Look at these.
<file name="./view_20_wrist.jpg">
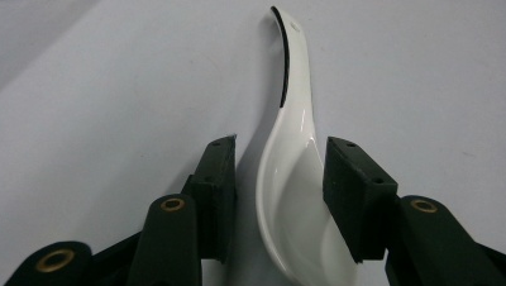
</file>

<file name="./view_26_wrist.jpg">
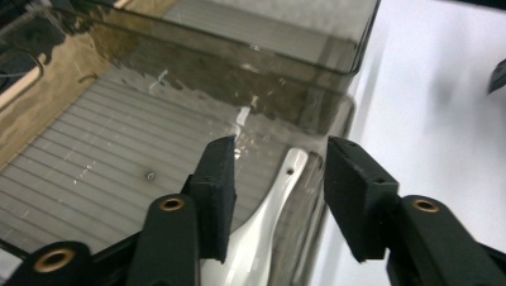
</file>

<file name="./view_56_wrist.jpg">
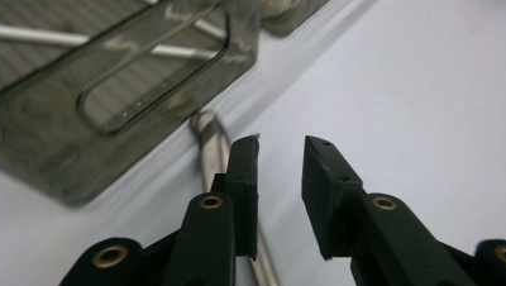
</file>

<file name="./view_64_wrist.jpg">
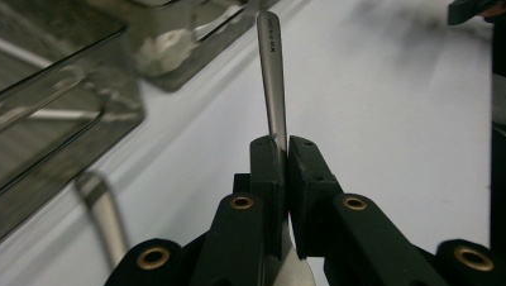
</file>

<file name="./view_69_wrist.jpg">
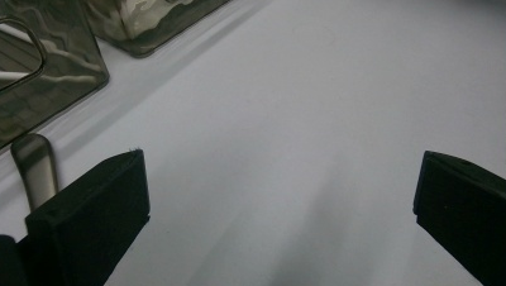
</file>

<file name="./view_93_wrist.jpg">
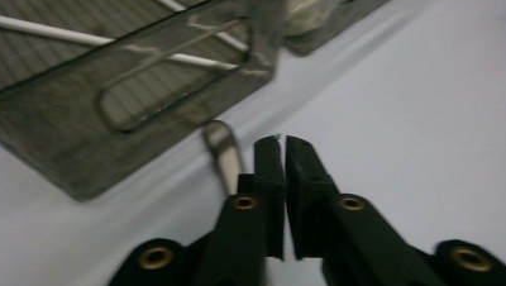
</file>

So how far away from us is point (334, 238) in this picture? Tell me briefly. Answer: About 69 millimetres.
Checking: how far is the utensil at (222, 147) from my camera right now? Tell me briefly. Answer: Approximately 167 millimetres.
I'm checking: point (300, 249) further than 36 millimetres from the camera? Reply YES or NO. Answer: YES
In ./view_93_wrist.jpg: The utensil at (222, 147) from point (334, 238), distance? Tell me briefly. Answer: Approximately 108 millimetres.
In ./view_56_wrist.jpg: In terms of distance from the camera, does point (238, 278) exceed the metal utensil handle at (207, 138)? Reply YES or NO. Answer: NO
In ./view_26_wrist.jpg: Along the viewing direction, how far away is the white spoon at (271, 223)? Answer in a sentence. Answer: I'd estimate 196 millimetres.
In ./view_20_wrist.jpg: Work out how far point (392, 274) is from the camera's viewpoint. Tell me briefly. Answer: Looks like 65 millimetres.
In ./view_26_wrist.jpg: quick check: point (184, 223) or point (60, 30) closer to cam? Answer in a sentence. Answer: Point (184, 223) is nearer.
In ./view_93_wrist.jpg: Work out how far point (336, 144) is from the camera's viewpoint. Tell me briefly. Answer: Approximately 175 millimetres.
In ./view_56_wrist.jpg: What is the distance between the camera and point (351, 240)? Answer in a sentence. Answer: I'd say 78 millimetres.
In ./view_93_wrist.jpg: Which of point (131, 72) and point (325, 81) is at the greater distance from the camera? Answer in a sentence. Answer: It's point (325, 81).
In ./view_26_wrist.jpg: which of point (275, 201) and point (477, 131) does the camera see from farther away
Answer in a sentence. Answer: It would be point (477, 131).
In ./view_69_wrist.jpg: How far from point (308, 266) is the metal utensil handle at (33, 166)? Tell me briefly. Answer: 155 millimetres or so.
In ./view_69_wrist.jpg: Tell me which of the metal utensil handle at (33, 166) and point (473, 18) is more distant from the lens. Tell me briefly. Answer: point (473, 18)
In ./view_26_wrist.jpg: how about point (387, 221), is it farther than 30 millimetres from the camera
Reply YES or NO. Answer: YES
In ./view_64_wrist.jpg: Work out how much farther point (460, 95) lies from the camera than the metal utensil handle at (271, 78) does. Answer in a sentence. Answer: That's about 167 millimetres.
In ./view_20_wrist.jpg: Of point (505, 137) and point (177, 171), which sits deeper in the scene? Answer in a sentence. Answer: That would be point (505, 137).
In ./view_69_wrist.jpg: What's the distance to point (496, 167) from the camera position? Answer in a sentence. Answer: That's 178 millimetres.
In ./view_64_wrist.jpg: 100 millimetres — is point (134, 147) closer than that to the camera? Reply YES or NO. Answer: NO
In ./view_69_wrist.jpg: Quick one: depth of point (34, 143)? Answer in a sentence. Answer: It's 157 millimetres away.
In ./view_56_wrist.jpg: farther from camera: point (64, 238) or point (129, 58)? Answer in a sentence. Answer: Point (64, 238) is farther.
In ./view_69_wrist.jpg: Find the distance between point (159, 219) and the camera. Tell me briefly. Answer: Approximately 142 millimetres.
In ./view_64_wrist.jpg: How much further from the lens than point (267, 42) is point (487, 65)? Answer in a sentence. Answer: The gap is 198 millimetres.
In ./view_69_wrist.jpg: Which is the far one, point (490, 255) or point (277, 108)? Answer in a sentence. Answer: Point (277, 108) is more distant.
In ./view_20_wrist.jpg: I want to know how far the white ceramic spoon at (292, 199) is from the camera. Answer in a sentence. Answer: It's roughly 95 millimetres from the lens.
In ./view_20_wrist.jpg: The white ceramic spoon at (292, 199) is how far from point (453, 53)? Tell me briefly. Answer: approx 143 millimetres
